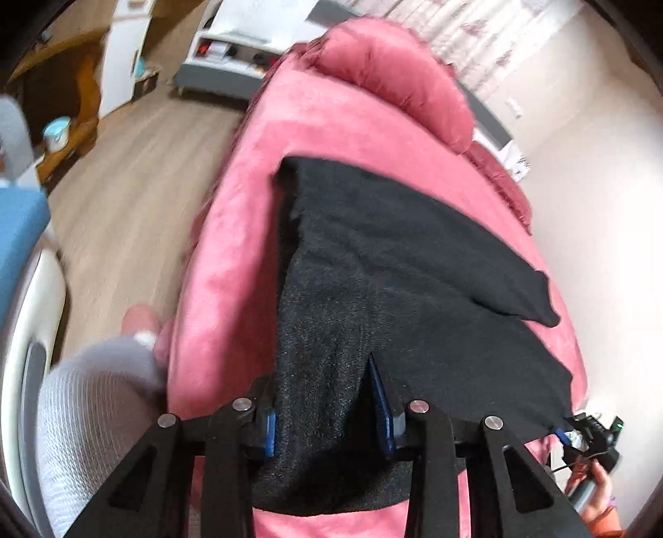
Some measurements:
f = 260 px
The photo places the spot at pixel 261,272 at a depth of 0.202m.
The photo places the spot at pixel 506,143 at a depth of 1.680m.
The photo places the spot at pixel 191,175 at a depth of 0.803m.
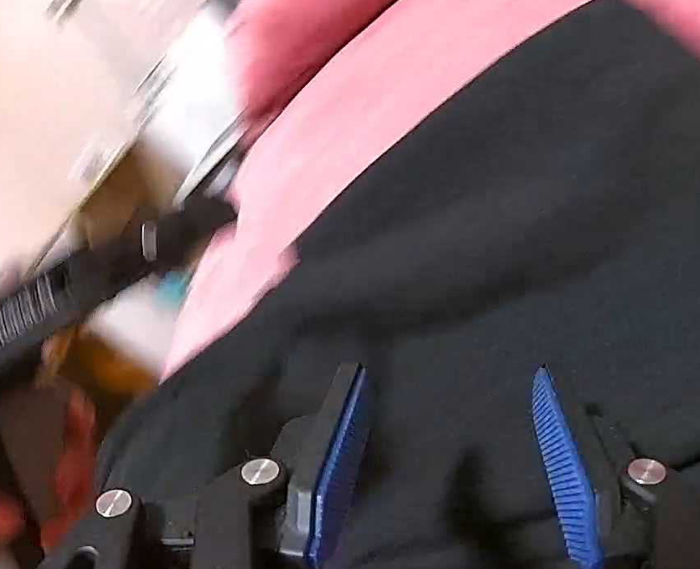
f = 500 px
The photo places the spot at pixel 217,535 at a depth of 0.070m.
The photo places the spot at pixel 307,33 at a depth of 1.010m.
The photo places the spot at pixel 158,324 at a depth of 1.712m.
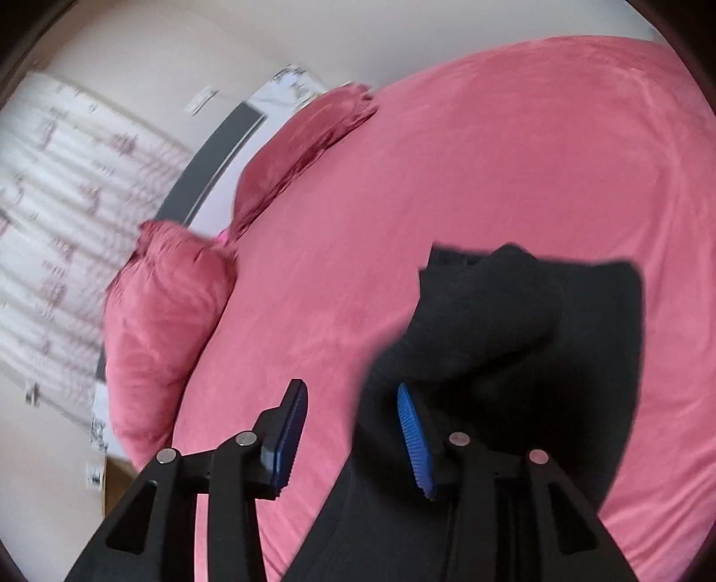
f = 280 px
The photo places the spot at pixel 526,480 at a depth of 0.056m.
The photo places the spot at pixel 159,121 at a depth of 1.070m.
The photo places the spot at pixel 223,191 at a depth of 1.379m.
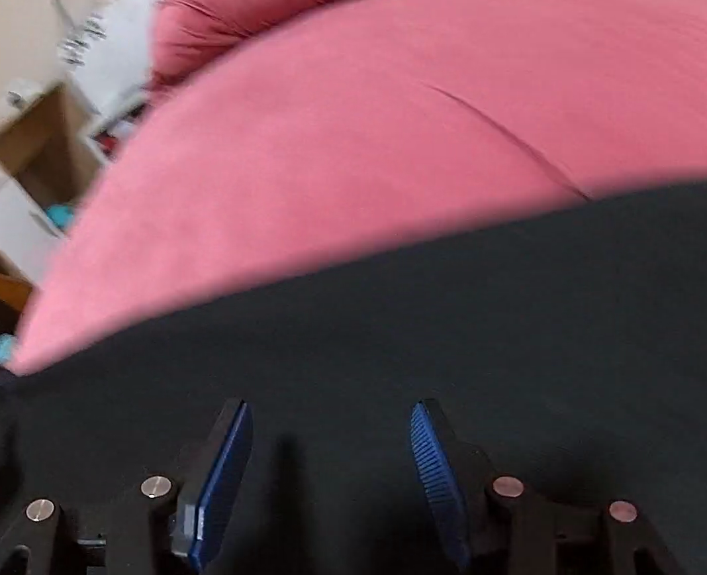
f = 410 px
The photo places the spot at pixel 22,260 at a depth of 1.101m.
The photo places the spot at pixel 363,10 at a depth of 0.669m.
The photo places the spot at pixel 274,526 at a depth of 0.133m.
